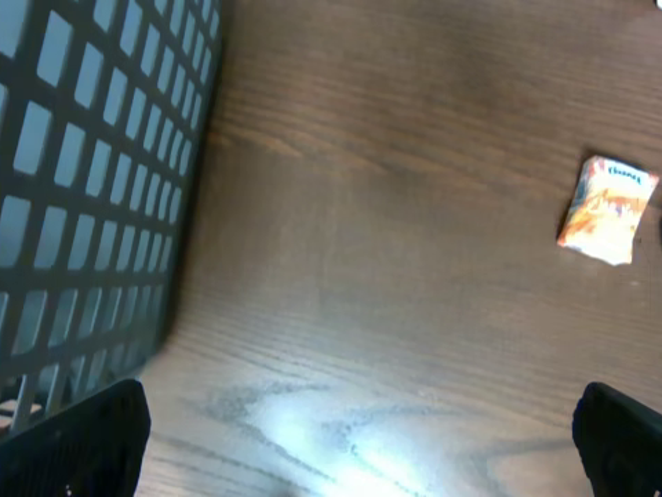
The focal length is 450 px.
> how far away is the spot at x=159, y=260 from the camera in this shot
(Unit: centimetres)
About 33.7 cm
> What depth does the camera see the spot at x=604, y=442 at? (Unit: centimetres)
About 8.2 cm
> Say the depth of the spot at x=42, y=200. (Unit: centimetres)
About 18.2 cm
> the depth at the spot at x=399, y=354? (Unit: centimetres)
About 36.5 cm
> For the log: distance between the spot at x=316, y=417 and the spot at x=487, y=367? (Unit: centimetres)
About 14.5 cm
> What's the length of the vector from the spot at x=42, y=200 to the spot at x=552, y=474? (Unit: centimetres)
About 39.0 cm
